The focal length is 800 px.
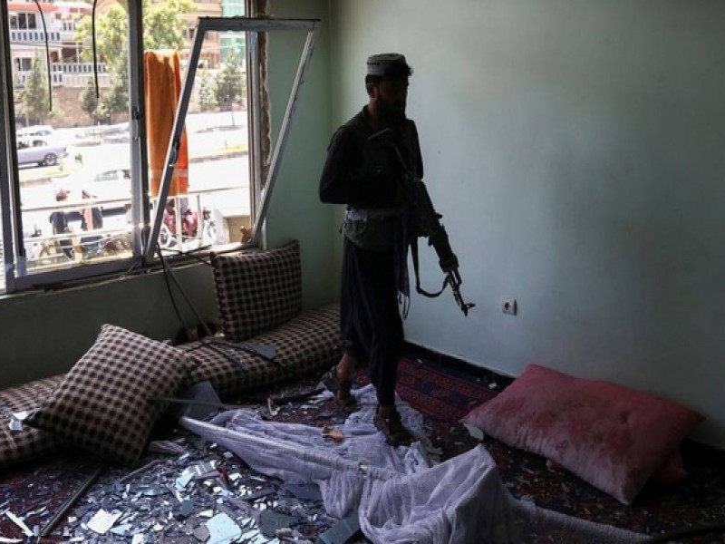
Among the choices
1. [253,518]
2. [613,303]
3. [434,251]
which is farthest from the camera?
[434,251]

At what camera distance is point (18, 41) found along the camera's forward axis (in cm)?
369

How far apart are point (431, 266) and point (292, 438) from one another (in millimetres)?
1395

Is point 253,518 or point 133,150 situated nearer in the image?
point 253,518

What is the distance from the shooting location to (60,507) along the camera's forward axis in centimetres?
314

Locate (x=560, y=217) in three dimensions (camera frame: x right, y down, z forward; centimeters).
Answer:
(94, -26, 377)

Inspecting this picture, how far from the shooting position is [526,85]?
3.80 m

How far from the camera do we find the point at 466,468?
2.79m

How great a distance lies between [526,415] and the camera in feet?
11.6

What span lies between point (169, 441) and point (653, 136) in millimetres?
2508

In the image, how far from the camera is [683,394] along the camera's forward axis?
344cm

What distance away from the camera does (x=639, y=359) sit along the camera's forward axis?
358 cm

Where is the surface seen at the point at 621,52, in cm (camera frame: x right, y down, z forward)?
(112, -95, 343)

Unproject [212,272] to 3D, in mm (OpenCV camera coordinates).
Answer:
(-863, 3, 4602)

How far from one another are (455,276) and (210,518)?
5.19 ft

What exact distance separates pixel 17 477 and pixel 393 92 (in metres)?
2.26

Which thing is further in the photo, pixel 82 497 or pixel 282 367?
pixel 282 367

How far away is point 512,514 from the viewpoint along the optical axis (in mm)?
2696

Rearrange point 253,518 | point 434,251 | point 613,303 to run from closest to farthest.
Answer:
point 253,518, point 613,303, point 434,251

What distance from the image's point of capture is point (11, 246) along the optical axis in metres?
3.87

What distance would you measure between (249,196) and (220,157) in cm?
32

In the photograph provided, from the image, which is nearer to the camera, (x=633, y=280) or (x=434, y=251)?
(x=633, y=280)

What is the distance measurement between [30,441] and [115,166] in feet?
4.84
